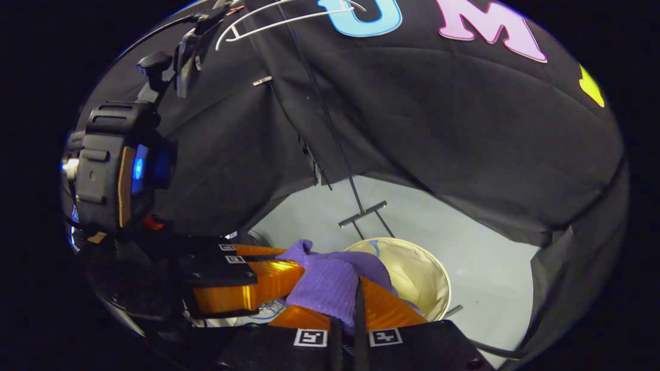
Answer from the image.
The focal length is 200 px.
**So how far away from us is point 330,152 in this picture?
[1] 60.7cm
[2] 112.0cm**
2

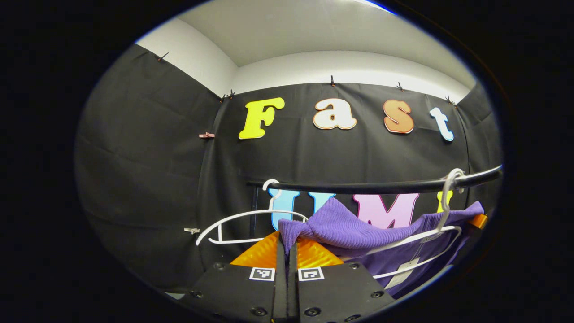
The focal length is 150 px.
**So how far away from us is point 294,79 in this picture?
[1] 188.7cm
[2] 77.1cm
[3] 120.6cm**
3

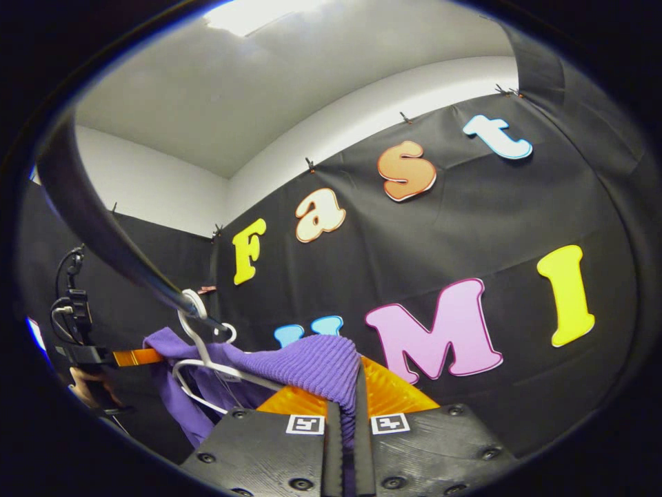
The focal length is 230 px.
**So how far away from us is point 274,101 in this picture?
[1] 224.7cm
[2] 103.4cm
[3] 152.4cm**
3

